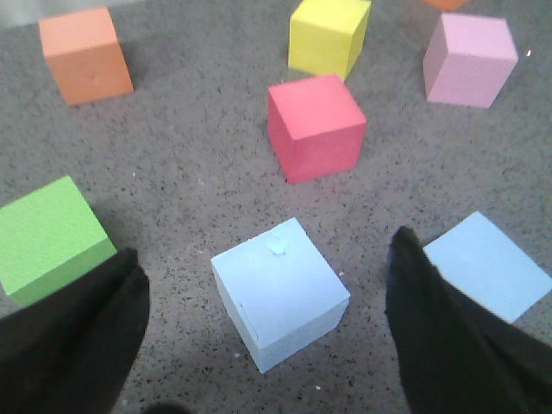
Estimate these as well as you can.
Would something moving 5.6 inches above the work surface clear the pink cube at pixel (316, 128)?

Yes

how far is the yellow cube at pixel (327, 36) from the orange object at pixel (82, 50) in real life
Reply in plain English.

A straight line from the orange object at pixel (82, 50) to the yellow cube at pixel (327, 36) would be 8.5 inches long.

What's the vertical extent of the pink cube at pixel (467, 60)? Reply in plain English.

The pink cube at pixel (467, 60) stands 2.3 inches high.

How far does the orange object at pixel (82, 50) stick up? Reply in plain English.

As it sits, the orange object at pixel (82, 50) is 2.3 inches tall.

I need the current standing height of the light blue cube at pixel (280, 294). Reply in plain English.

As it sits, the light blue cube at pixel (280, 294) is 2.3 inches tall.

